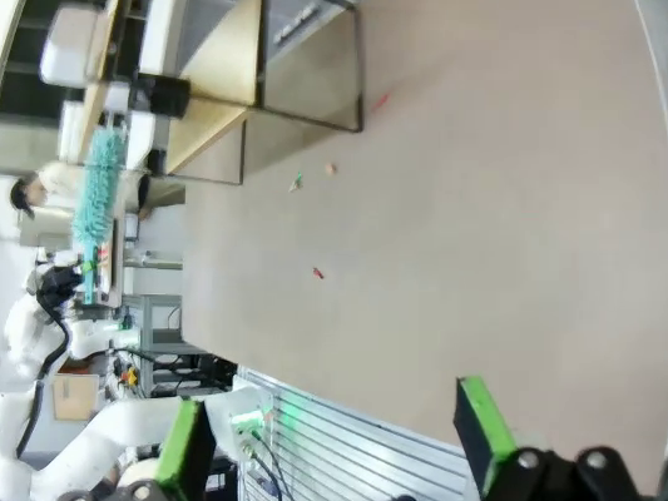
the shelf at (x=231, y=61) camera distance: 57.2 centimetres
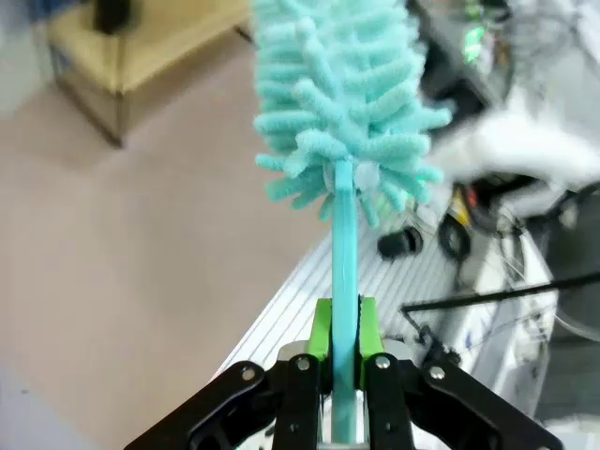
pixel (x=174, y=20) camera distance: 43.9 centimetres
